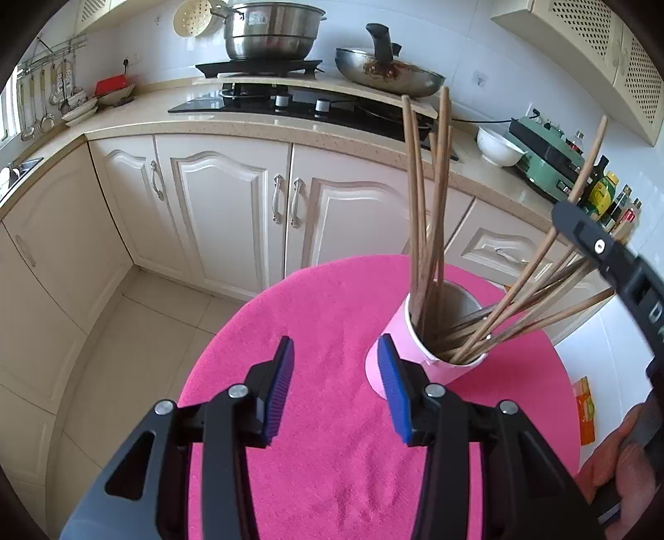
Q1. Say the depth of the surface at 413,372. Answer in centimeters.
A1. It's about 9.2 centimeters away.

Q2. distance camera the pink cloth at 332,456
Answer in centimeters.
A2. About 19.3 centimeters from the camera.

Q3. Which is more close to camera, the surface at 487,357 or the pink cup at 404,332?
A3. That's the pink cup at 404,332.

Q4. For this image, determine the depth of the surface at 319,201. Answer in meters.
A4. Looks like 0.578 meters.

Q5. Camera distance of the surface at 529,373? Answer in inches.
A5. Close to 10.9 inches.

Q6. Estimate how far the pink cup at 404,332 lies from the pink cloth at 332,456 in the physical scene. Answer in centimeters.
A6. 13.7 centimeters

